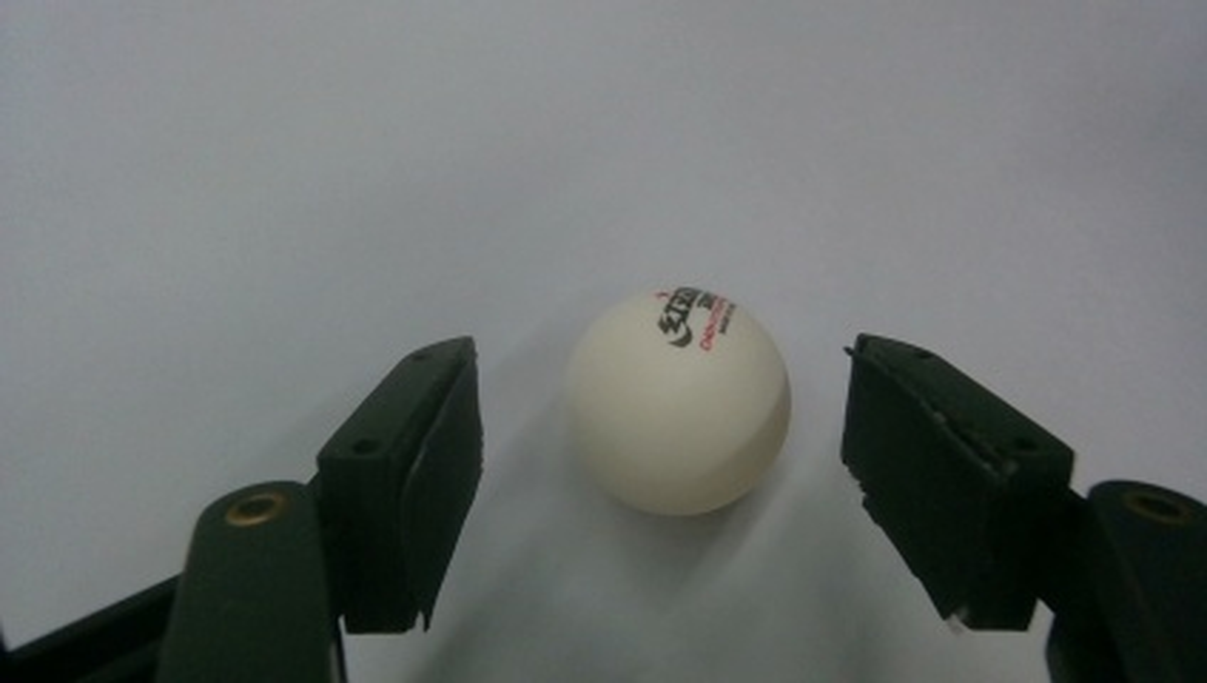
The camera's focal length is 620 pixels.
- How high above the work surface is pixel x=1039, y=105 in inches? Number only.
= 0.0
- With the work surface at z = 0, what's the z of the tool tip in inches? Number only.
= 0.8
